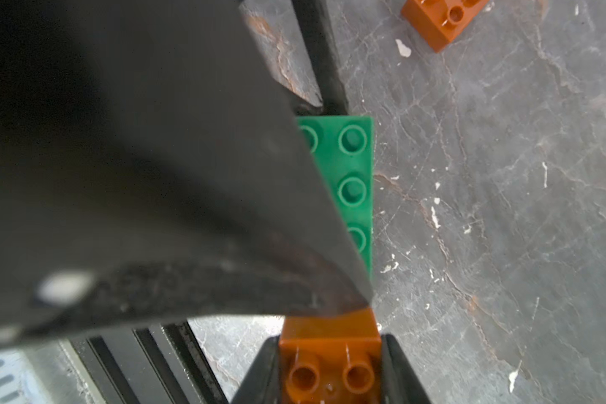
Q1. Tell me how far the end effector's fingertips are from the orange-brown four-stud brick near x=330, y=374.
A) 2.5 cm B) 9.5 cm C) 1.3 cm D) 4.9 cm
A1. C)

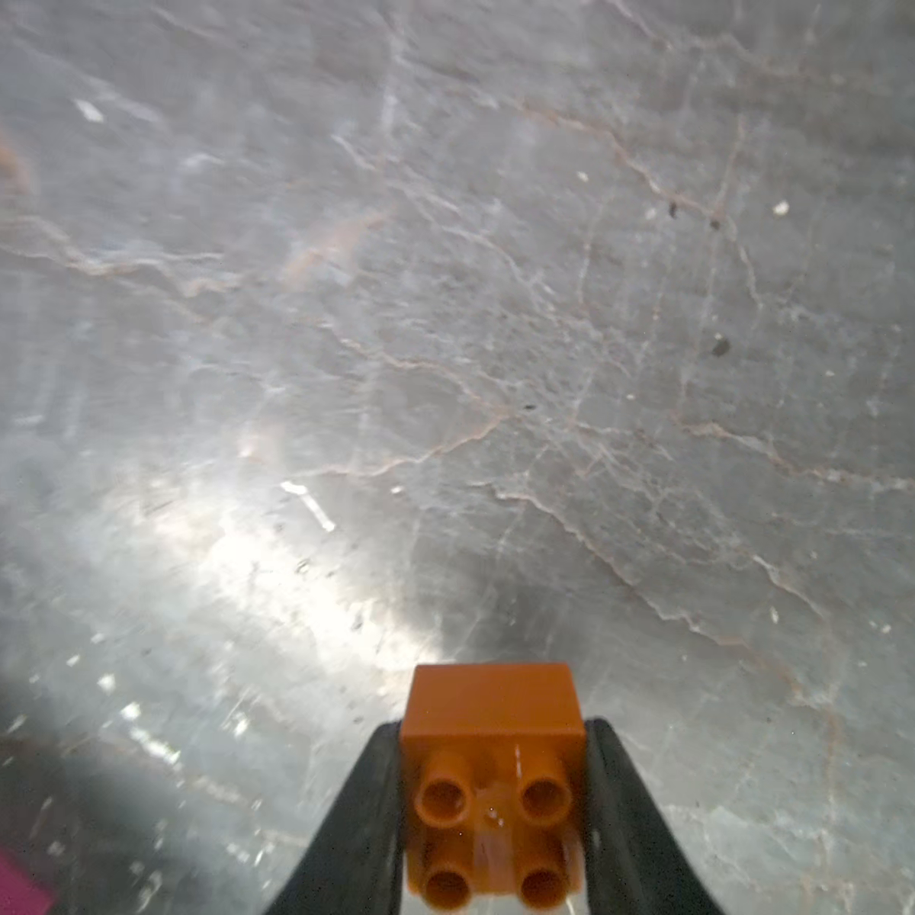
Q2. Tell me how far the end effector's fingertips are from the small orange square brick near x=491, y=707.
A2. 1.0 cm

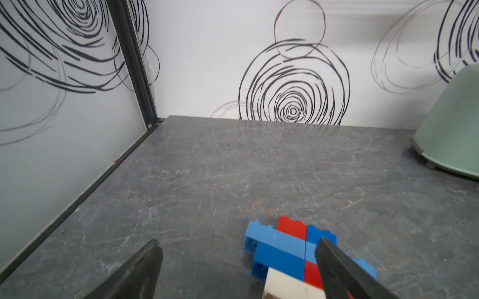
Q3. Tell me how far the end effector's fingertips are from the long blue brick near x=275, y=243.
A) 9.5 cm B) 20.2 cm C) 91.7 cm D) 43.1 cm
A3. A)

